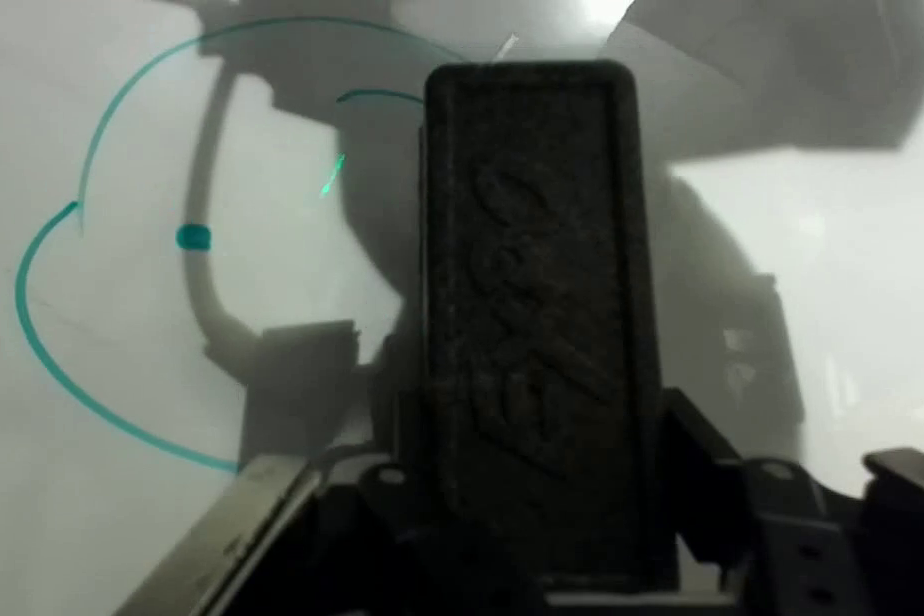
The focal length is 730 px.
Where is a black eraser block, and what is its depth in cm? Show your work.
Position in the image: (541, 356)
Edges: (424, 338), (653, 318)
Apparent span = sqrt((653 - 424)^2 + (338 - 318)^2) = 230 px
Real span: about 4.7 cm
Distance = focal length * real span / apparent span = 730 * 4.7 / 230 = 14.9 cm
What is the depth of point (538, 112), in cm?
16.3
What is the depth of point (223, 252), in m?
0.21
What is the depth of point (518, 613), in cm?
8.3
